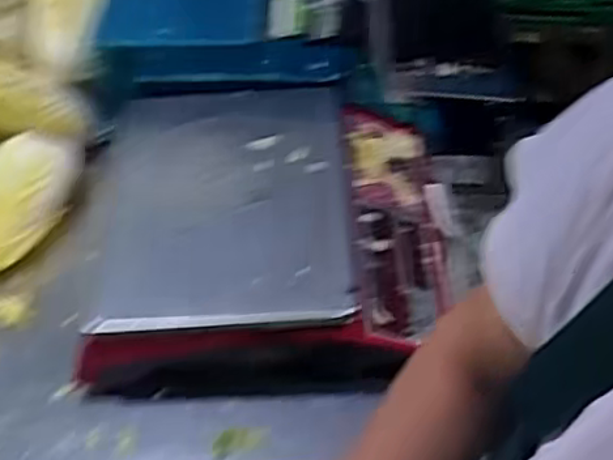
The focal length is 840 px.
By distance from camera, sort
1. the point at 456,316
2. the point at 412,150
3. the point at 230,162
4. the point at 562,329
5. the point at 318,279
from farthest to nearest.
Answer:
the point at 412,150 → the point at 230,162 → the point at 318,279 → the point at 456,316 → the point at 562,329

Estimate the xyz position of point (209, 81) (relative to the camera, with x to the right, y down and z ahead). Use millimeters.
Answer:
(-101, -155, 875)

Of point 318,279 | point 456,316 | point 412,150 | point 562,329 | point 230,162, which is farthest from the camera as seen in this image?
point 412,150

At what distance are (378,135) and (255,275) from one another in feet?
0.825

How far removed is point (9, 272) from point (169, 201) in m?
0.212

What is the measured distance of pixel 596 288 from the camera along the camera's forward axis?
1.024 feet

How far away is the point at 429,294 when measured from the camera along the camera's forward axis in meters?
0.752

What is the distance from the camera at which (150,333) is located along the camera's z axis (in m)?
0.669

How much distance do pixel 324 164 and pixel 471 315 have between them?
1.042 feet

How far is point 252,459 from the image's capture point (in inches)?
27.51

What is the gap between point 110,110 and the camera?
0.949m

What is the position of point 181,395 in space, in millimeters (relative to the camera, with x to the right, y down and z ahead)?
(-112, 148, 746)

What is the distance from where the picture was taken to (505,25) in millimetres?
1350

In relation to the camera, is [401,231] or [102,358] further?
[401,231]

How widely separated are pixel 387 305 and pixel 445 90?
27.8cm

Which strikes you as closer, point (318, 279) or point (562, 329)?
point (562, 329)

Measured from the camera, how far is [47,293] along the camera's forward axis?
821 mm

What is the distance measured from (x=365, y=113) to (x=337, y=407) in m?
0.315

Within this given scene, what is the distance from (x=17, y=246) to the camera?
84.5 cm

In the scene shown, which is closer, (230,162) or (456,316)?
(456,316)

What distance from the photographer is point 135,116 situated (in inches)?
33.58

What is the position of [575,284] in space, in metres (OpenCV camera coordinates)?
(0.105, 0.021, 0.326)

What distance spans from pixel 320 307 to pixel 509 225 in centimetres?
28.6
